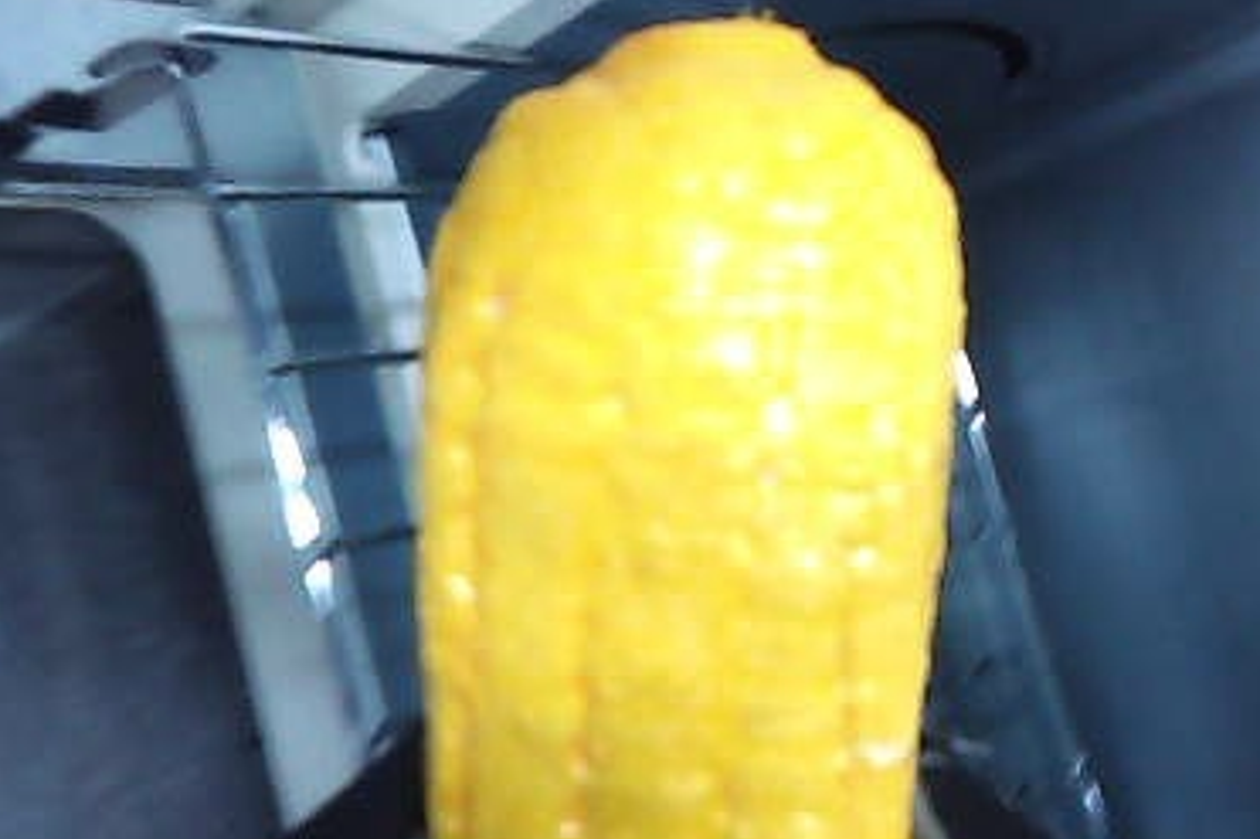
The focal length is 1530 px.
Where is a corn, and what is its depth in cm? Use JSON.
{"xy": [697, 307], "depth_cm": 9.2}
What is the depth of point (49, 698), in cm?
23.1
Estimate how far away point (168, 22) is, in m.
0.236
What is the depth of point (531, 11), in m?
0.232
